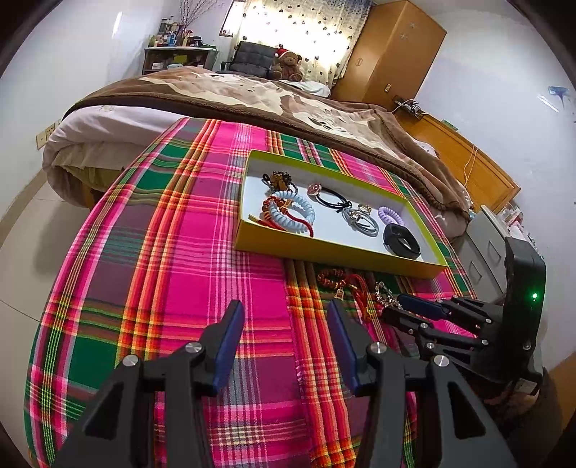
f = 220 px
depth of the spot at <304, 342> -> 6.2 in
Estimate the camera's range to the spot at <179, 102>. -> 18.0 in
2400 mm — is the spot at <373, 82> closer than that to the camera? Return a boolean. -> True
